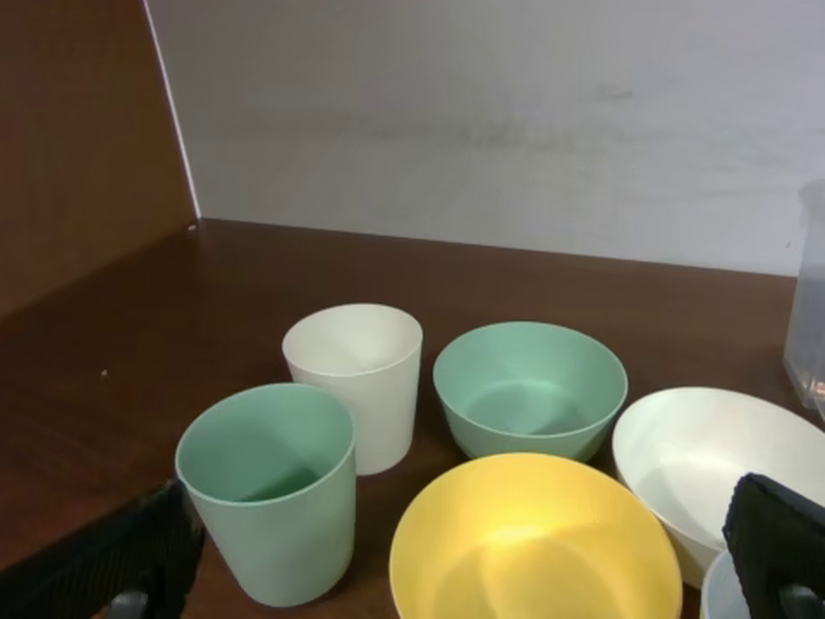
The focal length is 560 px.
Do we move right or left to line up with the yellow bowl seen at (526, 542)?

Right.

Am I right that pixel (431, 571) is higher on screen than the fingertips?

No.

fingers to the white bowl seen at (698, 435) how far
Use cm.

About 28.7 cm.

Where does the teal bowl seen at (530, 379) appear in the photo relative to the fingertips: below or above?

Above.

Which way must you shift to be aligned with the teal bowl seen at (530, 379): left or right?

Right.

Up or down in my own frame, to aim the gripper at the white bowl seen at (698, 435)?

Down.

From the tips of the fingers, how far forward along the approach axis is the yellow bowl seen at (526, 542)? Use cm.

About 13.5 cm.

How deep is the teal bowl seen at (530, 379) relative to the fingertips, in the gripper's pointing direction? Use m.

About 0.275 m.

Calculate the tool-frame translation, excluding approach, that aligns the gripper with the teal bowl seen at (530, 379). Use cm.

Right 4.4 cm / down 15.2 cm.

